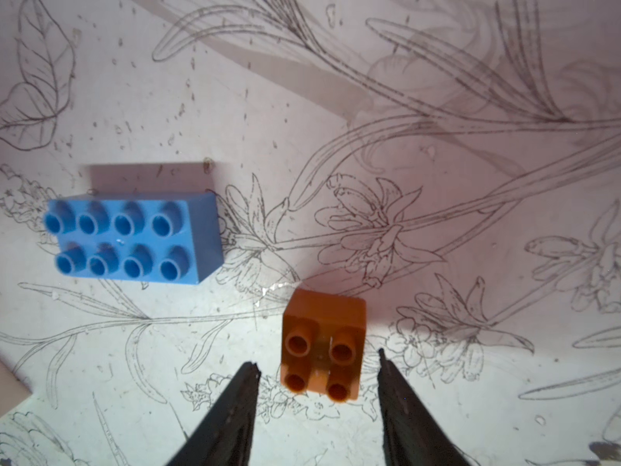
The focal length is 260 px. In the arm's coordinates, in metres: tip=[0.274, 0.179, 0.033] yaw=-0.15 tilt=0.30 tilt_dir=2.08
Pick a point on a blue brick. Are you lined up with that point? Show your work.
Blue brick: at (132, 238)
Going straight down, the gripper lands at: (320, 367)
Error right in the image ≈ -0.074 m
Error up in the image ≈ 0.043 m
Image right, in the arm's axes = (cos(yaw), sin(yaw)) = (cos(-0.15), sin(-0.15)) = (0.989, -0.149)
Image up, in the arm's axes = (-sin(yaw), cos(yaw)) = (0.149, 0.989)
Move = error right · image right + error up · image up = -0.074 · (0.989, -0.149) + 0.043 · (0.149, 0.989) = (-0.067, 0.054) m
Goal = tip + move = (0.274, 0.179) + (-0.067, 0.054) = (0.207, 0.233) m
Length of the move = √((-0.067)² + 0.054²) = 0.086 m
Lined up (within 0.02 m)? 0.086 ≥ 0.02, so no
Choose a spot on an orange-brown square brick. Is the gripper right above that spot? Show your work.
Orange-brown square brick: at (323, 347)
Going straight down, the gripper lands at: (320, 367)
Error right in the image ≈ 0.001 m
Error up in the image ≈ 0.008 m
Image right, in the arm's axes = (cos(yaw), sin(yaw)) = (cos(-0.15), sin(-0.15)) = (0.989, -0.149)
Image up, in the arm's axes = (-sin(yaw), cos(yaw)) = (0.149, 0.989)
Move = error right · image right + error up · image up = 0.001 · (0.989, -0.149) + 0.008 · (0.149, 0.989) = (0.002, 0.008) m
Goal = tip + move = (0.274, 0.179) + (0.002, 0.008) = (0.276, 0.187) m
Length of the move = √(0.002² + 0.008²) = 0.008 m
Lined up (within 0.02 m)? 0.008 < 0.02, so yes
